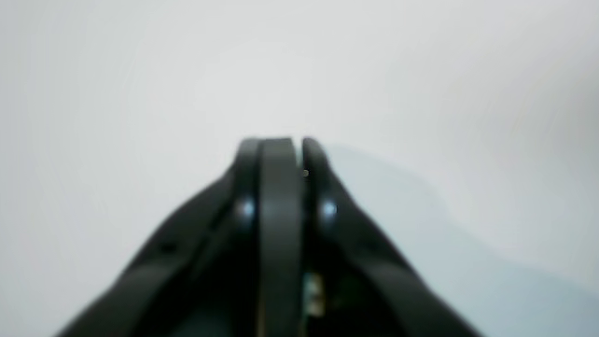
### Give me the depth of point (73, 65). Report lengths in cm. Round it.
15 cm

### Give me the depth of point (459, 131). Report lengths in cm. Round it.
12 cm

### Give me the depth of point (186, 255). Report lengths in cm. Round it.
8 cm

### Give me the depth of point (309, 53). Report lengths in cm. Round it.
13 cm

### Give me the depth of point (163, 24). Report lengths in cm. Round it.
14 cm

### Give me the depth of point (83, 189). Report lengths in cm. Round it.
15 cm

